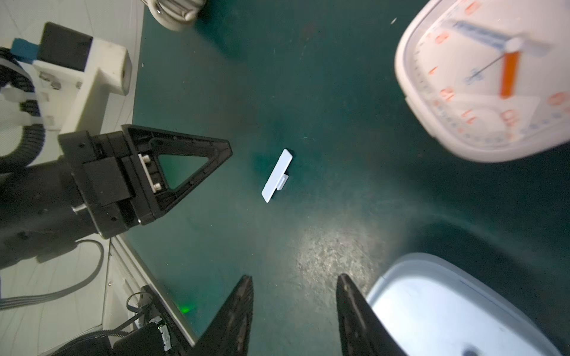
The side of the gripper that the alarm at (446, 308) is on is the right.
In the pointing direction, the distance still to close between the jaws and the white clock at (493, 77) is 5 cm.
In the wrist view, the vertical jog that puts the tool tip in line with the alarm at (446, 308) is 2 cm down.
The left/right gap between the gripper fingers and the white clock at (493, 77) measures 10 cm to the right.
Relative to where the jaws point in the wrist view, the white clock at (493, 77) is 8 cm up.
